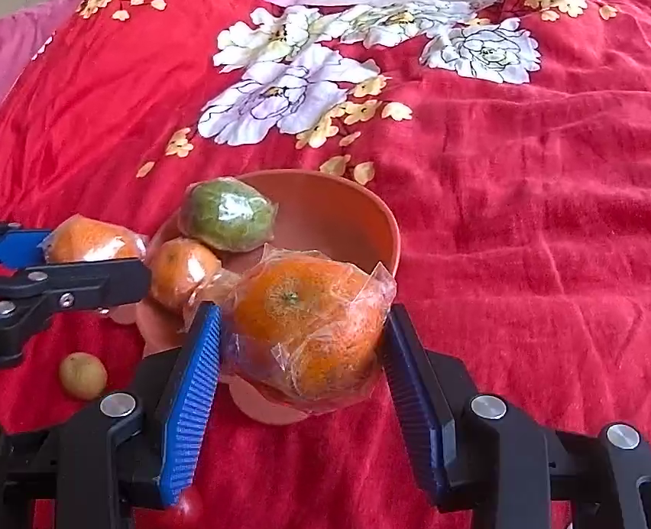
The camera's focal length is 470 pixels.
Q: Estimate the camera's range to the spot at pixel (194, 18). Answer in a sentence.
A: The z-distance from the camera to the spot at pixel (194, 18) is 46.5 centimetres.
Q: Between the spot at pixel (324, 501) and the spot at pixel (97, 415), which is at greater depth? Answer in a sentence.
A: In this photo, of the spot at pixel (324, 501) and the spot at pixel (97, 415), the more distant one is the spot at pixel (324, 501).
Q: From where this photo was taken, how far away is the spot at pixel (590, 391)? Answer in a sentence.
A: Looking through the camera, the spot at pixel (590, 391) is about 14.9 centimetres away.
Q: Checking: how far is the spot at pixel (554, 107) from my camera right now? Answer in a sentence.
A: From the viewpoint of this photo, the spot at pixel (554, 107) is 26.2 centimetres away.
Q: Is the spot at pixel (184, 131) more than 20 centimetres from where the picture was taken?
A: yes
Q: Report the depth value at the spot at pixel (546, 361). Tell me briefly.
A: The depth of the spot at pixel (546, 361) is 16.6 centimetres.
